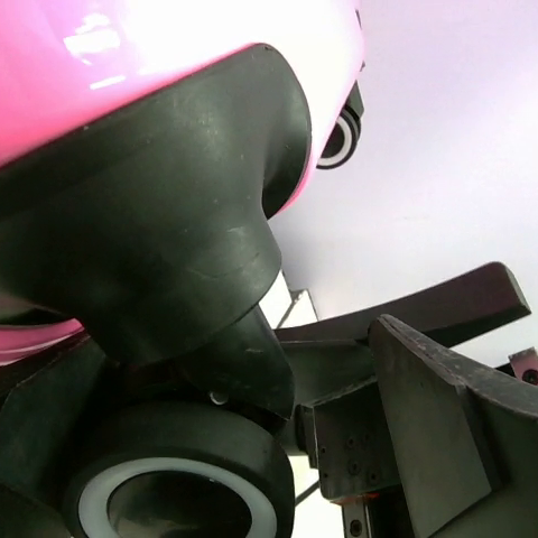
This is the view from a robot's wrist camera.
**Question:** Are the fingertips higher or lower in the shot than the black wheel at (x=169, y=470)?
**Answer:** higher

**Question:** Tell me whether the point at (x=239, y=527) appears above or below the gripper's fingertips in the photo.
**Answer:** below

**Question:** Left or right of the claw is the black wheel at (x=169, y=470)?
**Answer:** left

